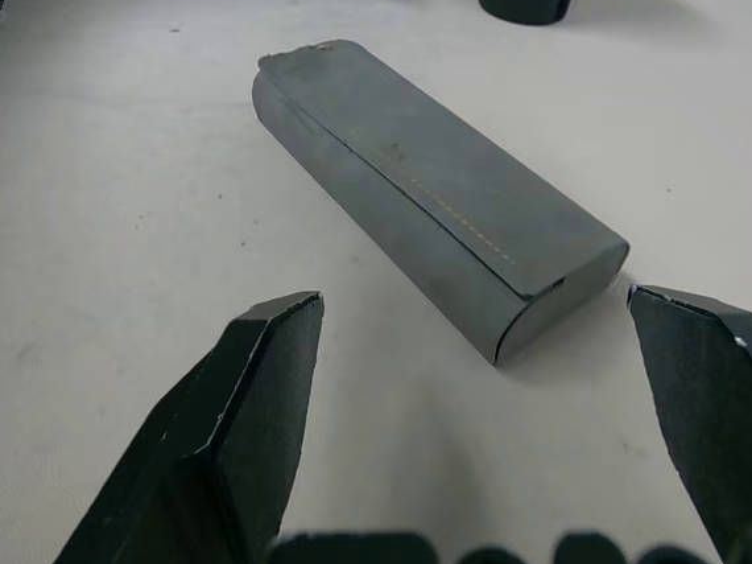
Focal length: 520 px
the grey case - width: 50mm
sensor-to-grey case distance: 136mm
